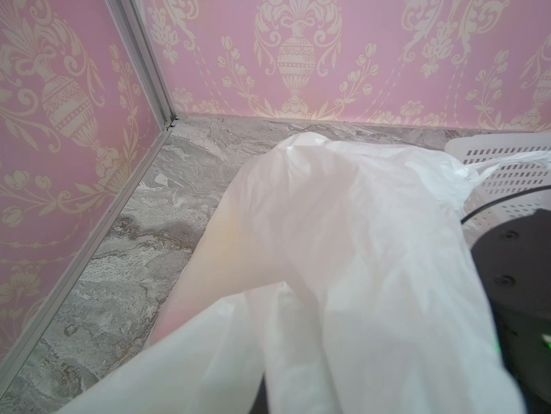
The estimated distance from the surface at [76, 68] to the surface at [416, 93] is 647 mm.
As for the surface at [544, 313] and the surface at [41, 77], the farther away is the surface at [41, 77].
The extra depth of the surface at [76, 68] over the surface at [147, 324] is 95 mm.
